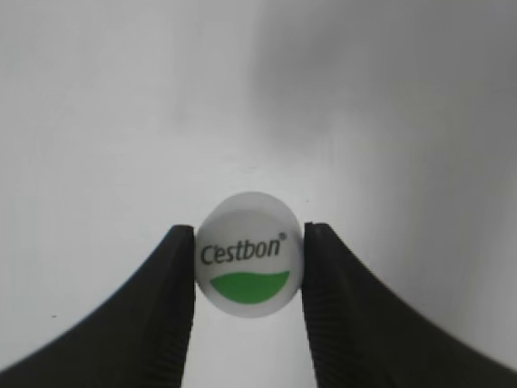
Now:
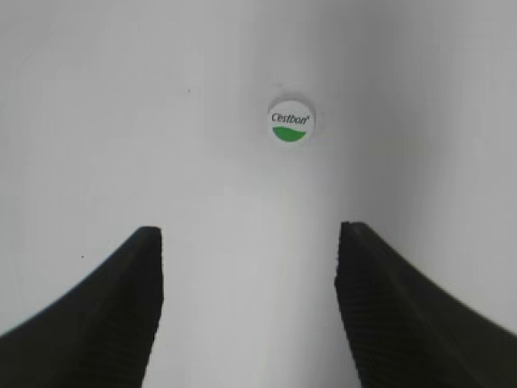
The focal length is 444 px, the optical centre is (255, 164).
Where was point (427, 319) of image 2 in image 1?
on the gripper
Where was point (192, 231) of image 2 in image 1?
hidden
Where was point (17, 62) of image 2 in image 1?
out of view
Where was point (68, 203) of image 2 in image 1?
out of view
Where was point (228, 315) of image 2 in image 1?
out of view
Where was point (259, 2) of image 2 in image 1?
out of view
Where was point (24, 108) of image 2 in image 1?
out of view
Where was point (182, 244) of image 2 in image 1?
hidden
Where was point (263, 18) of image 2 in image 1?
[301, 13]
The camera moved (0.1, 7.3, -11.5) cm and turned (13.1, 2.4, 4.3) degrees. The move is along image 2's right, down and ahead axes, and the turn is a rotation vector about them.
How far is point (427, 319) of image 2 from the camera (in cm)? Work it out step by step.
Match in image 1: it moves with the camera, so can't triangulate
Depth ≈ 7.5 cm
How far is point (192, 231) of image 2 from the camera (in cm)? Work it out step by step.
Match in image 1: hidden, so can't triangulate
Depth ≈ 28.5 cm
